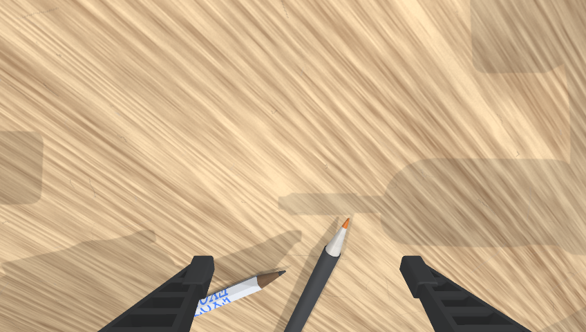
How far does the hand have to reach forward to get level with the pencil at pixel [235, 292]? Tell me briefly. Around 3.8 cm to go.
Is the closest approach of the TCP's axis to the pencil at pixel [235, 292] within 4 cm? no
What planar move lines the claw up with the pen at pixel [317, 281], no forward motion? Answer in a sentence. Go 1.0 cm to the right and 5.0 cm down.
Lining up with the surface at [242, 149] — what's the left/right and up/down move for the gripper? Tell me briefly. Just 3.2 cm to the left and 3.3 cm up.
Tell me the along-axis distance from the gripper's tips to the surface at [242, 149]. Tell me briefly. About 4.8 cm.
